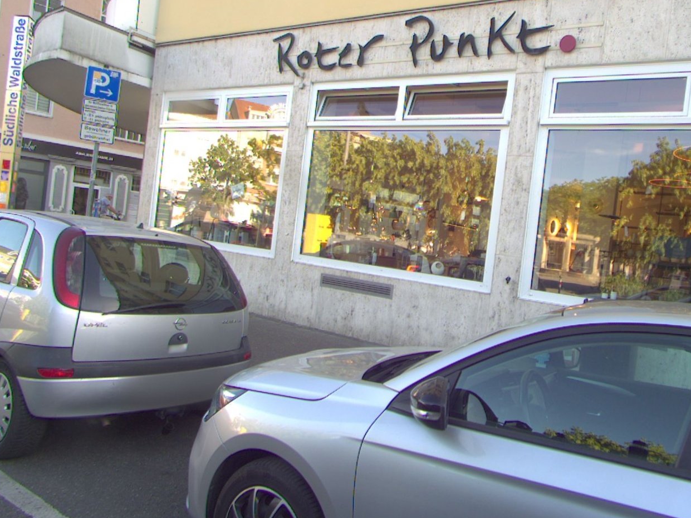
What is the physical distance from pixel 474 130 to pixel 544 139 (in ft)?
3.07

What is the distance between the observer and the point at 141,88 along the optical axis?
10.9 metres

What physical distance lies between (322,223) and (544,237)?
3689 millimetres

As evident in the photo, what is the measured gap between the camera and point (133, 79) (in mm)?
10641

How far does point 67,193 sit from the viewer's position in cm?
2628

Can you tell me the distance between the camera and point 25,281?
12.1 feet

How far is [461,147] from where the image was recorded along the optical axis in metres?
12.0

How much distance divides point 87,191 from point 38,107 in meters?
5.95

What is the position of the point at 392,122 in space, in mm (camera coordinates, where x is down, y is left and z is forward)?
(-1793, -650, 7432)

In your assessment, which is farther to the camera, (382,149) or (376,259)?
(382,149)

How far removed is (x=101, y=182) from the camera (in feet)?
89.6

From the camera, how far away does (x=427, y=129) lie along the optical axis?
707 cm

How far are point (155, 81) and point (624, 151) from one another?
9328 mm

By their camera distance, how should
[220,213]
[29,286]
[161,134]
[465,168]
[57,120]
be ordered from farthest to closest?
[57,120], [465,168], [161,134], [220,213], [29,286]

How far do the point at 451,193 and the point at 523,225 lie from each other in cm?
592

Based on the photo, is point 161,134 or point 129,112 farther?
point 129,112

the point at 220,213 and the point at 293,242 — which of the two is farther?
the point at 220,213

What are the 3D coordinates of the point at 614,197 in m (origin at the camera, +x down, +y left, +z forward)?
(-1.19, -5.44, 10.49)

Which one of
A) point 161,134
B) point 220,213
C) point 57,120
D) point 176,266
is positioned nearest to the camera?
point 176,266

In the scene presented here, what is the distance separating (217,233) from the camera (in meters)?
11.9

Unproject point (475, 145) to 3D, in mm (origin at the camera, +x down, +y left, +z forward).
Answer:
(-2558, -3049, 12545)

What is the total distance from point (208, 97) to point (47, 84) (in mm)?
4284

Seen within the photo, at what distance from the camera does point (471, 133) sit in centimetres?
697
